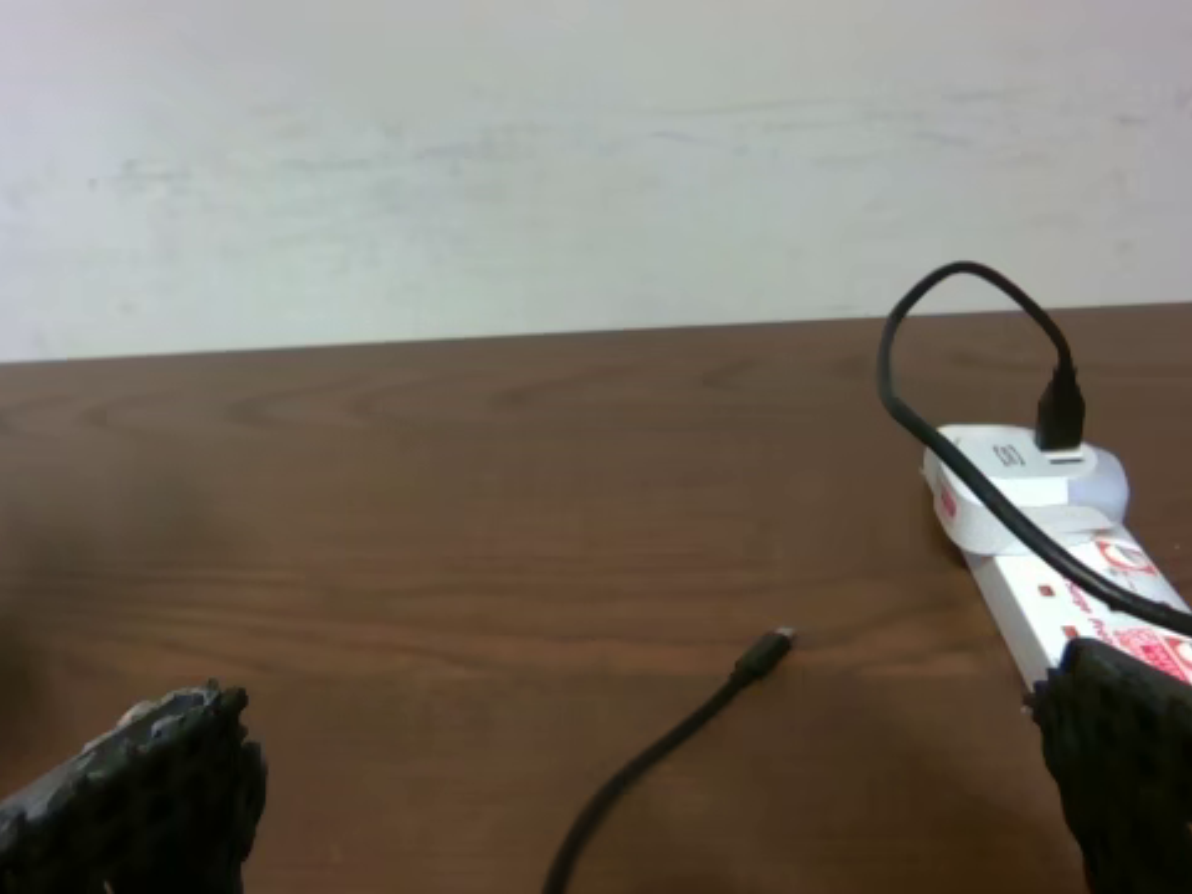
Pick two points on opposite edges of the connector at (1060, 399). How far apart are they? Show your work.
Actual size ≈ 3.3 cm
Edges: (1060, 366), (1060, 448)
Apparent size = 448 − 366 = 82 px
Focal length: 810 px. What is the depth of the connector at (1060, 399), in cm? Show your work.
Depth = focal length × actual size ÷ apparent size = 810 × 3.3 ÷ 82 = 32.6 cm
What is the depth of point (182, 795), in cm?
8.2
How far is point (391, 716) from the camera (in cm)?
31.1
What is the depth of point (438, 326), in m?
0.628
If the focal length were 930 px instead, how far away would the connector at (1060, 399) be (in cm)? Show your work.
Depth = focal length × actual size ÷ apparent size = 930 × 3.3 ÷ 82 = 37.4 cm
